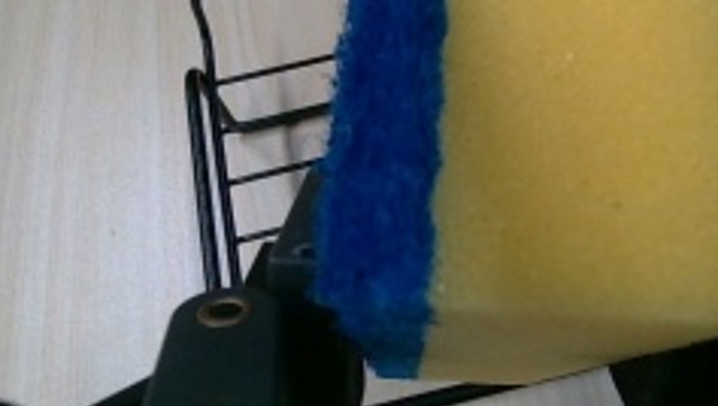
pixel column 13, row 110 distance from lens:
10.3 in.
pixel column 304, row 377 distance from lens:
3.1 in.
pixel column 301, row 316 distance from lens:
3.1 in.
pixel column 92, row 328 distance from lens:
8.9 in.
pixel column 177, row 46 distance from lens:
10.3 in.
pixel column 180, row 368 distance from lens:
2.6 in.
